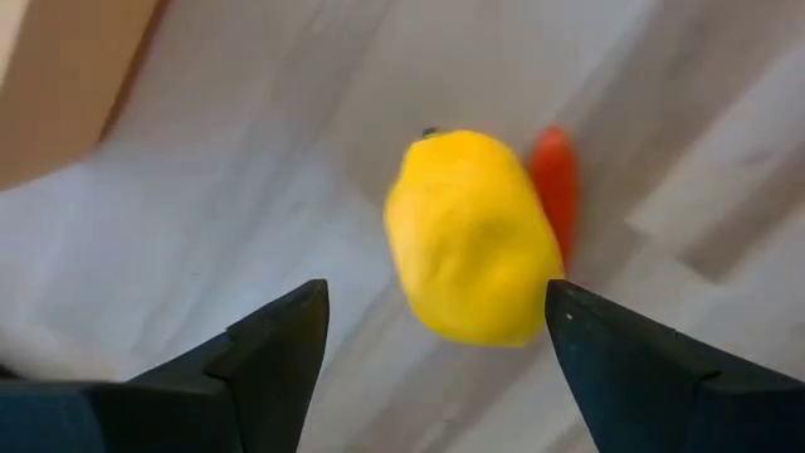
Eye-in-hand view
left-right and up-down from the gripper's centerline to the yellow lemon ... right 0.3 inches, then up 0.7 inches
